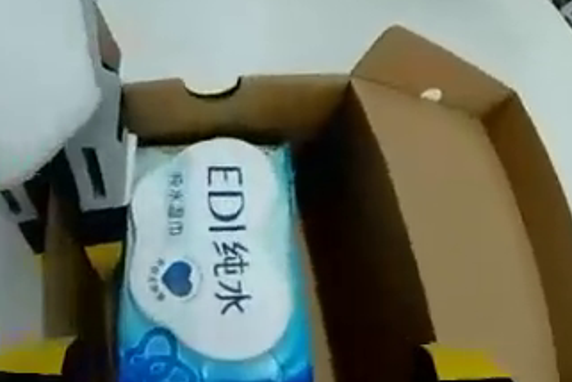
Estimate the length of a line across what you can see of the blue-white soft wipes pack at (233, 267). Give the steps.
Actual size ≈ 8.1 cm
Edges: (125, 273), (299, 264)
Apparent size = √((299 - 125)² + (273 - 264)²) = 174 px
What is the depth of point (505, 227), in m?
0.20
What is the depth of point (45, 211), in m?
0.16
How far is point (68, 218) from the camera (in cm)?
15.9
